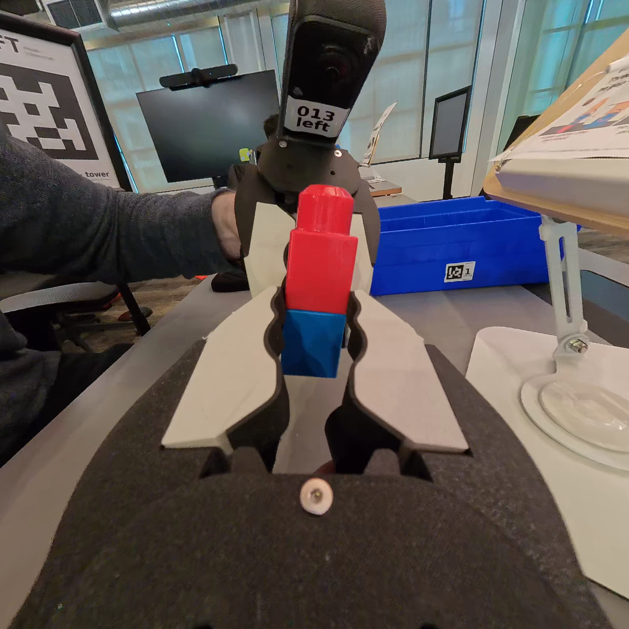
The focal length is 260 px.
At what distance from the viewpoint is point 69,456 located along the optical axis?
23.0 cm

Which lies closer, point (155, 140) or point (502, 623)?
point (502, 623)

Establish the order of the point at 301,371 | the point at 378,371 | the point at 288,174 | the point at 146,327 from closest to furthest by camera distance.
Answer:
the point at 378,371
the point at 301,371
the point at 288,174
the point at 146,327

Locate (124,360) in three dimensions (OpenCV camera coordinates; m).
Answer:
(-0.252, 0.061, 0.351)

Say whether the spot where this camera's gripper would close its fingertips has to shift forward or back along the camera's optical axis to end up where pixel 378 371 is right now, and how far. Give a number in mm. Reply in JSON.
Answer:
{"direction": "back", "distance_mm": 62}

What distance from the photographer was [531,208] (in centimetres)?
18.8

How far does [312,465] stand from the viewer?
7.81 inches

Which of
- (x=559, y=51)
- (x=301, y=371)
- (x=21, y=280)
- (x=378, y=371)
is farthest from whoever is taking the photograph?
(x=559, y=51)

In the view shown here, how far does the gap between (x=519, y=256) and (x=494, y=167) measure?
0.173m

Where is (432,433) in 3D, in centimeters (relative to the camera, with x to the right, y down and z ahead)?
(2.9, 2.9, 6.4)

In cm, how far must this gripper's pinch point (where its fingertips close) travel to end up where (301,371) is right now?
4.4

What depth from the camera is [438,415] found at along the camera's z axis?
0.225 feet

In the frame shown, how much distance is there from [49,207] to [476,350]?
491 mm

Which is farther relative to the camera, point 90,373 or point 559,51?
point 559,51

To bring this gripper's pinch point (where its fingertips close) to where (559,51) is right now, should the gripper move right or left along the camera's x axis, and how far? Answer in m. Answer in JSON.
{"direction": "right", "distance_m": 3.331}

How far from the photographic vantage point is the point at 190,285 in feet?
8.719

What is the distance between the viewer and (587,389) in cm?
21.4

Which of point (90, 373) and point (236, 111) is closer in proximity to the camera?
point (90, 373)

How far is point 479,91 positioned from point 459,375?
5.633m

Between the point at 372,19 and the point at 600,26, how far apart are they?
6.175 m

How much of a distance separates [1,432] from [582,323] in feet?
1.793

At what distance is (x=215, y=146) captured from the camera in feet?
10.923

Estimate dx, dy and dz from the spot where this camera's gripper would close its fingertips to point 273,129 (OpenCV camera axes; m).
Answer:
(-0.263, -1.169, 1.540)

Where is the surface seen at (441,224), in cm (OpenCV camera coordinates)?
(25.9, -18.5, 54.0)

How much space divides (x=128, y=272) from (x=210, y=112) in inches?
148.82

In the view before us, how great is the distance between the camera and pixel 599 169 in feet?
0.406

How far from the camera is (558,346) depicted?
0.252 meters
